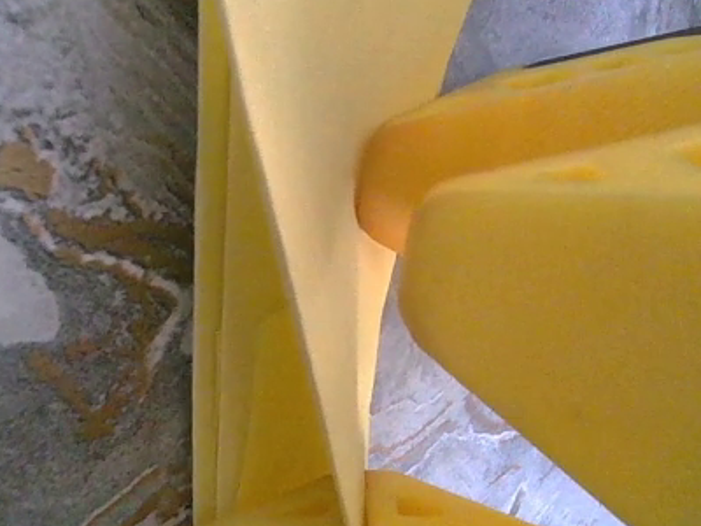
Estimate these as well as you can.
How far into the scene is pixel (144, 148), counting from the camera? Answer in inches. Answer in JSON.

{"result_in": 2.6}

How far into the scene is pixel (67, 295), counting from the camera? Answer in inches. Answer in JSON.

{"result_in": 2.4}

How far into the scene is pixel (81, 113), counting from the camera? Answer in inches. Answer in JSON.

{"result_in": 2.4}

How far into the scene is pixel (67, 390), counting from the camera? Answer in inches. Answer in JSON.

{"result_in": 2.5}

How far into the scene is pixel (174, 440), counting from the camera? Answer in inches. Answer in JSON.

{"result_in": 3.0}

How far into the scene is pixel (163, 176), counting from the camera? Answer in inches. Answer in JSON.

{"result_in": 2.7}

